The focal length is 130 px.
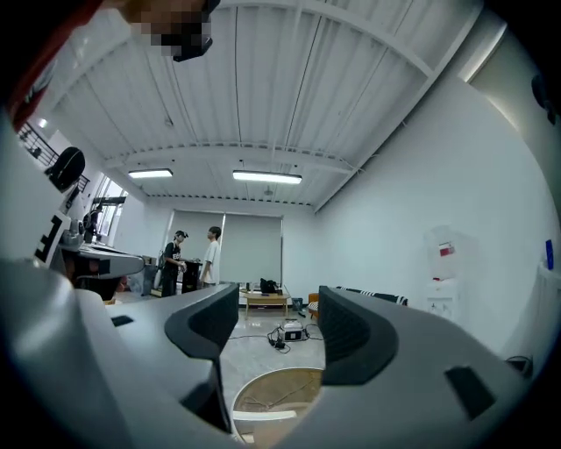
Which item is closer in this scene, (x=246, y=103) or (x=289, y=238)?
(x=246, y=103)

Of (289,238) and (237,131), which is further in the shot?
(289,238)

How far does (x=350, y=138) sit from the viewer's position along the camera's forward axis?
157.9 centimetres

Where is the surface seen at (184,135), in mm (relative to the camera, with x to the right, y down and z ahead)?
(-1456, -1334, 1535)

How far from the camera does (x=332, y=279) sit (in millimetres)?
2657

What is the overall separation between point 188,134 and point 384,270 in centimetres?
340.5

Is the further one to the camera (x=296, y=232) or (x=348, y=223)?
(x=296, y=232)

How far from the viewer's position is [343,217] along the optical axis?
2.538 meters

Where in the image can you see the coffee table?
(273, 389)

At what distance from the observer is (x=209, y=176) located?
2.518 metres

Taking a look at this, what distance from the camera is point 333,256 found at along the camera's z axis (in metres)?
2.749

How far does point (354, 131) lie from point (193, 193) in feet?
12.406

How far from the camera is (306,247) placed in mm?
3399

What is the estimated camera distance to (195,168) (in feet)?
7.368

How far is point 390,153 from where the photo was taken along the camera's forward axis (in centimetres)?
139.7

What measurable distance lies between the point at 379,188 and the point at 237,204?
3175 millimetres

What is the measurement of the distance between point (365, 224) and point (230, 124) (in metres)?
2.478

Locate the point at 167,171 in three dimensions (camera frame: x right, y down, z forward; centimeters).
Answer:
(-192.9, -89.1, 178.6)
